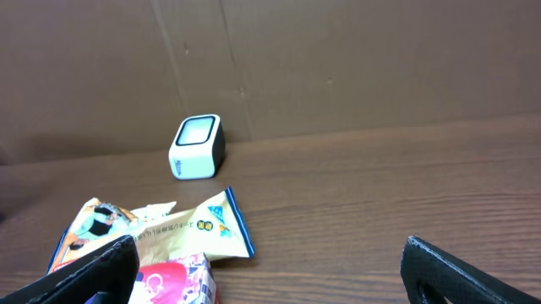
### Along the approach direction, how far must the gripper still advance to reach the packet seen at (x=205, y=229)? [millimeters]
174

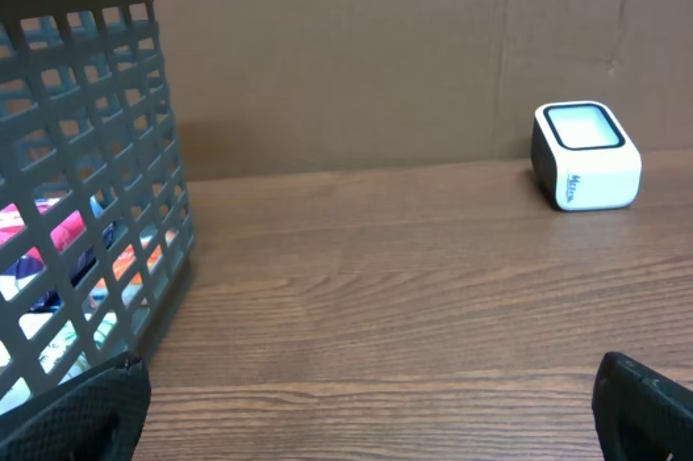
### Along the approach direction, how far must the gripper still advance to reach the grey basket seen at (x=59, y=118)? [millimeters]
153

